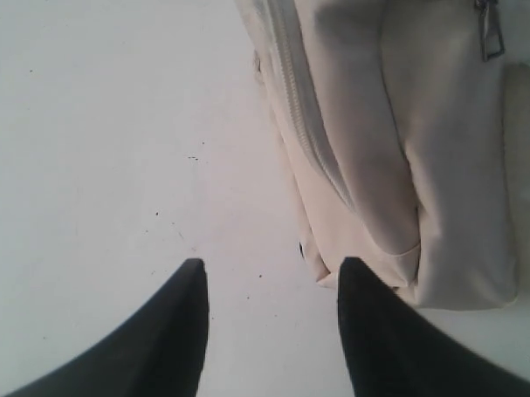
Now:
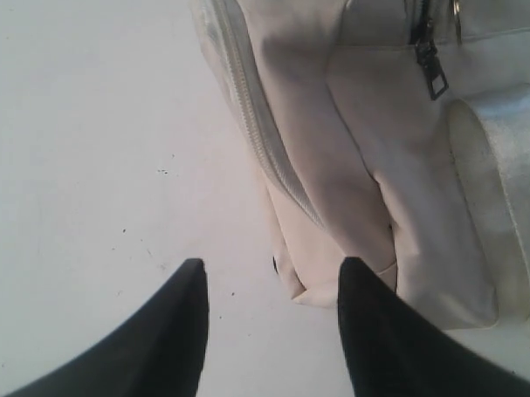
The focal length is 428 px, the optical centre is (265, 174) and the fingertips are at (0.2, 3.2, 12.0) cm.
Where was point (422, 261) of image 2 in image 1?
[444, 243]
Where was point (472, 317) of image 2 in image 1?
[493, 292]
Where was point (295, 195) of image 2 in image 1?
[330, 174]
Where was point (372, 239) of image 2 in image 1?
[398, 220]
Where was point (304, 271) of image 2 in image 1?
[328, 256]
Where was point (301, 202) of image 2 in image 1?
[334, 181]
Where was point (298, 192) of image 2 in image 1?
[332, 170]
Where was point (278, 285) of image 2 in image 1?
[305, 268]
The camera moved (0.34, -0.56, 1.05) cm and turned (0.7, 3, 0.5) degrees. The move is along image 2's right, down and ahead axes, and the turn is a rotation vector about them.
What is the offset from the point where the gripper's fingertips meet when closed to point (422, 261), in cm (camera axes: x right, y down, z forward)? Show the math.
Same point in image 1: (444, 243)
Lens distortion: small, but the point shifts too little to triangulate reliably
Depth by eye ~ 20.2 cm
Right of the camera = (x - centre x) * depth / focal length = (422 - 265) * 20.2 / 428 = 7.4 cm
Down from the camera = (y - centre y) * depth / focal length = (261 - 174) * 20.2 / 428 = 4.1 cm
Offset = (right, down, depth) - fingertips = (7.4, 4.1, 20.2) - (0.2, 3.2, 12.0) = (7.2, 0.9, 8.2) cm
Between the fingers? no
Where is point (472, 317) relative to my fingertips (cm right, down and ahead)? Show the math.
Same point in image 1: (493, 292)
Lens distortion: small, but the point shifts too little to triangulate reliably
Depth by eye ~ 21.8 cm
Right of the camera ~ 10.4 cm
Down from the camera ~ 7.2 cm
Offset = (right, down, depth) - fingertips = (10.4, 7.2, 21.8) - (0.2, 3.2, 12.0) = (10.2, 4.0, 9.8) cm
Between the fingers? no
